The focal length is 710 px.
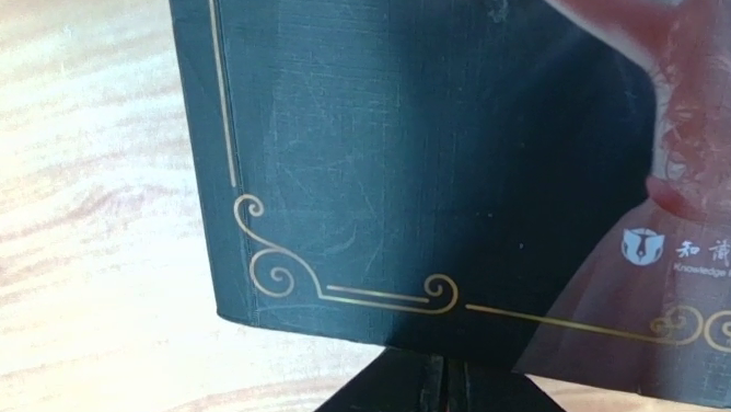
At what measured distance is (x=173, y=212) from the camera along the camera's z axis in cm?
15.5

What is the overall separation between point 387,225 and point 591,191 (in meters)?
0.028

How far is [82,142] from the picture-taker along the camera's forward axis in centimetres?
15.2

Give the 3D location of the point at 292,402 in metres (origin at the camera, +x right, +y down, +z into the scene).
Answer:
(-0.017, 0.048, 0.174)

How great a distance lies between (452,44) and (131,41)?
0.074 meters

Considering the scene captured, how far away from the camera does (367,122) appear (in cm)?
9.5

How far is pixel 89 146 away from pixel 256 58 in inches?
2.73

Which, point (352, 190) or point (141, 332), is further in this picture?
point (141, 332)

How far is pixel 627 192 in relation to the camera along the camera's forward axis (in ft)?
0.291

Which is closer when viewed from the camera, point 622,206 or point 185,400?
point 622,206

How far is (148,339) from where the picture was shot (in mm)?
174

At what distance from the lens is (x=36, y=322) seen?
17.9cm

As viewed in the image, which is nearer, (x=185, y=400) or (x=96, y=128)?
(x=96, y=128)

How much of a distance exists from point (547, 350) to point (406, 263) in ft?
0.078

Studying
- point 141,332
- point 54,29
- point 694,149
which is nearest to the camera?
point 694,149

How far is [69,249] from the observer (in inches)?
6.53

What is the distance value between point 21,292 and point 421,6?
5.13 inches

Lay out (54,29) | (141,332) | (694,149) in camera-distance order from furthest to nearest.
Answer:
(141,332) → (54,29) → (694,149)

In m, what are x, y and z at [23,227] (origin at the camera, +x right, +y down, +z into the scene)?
(-0.074, 0.005, 0.166)

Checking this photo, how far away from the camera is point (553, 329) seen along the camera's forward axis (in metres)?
0.097

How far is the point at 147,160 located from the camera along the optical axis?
15.0 centimetres

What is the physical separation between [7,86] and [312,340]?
3.18 inches

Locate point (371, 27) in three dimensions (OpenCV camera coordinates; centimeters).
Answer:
(0.1, -2.3, 9.1)
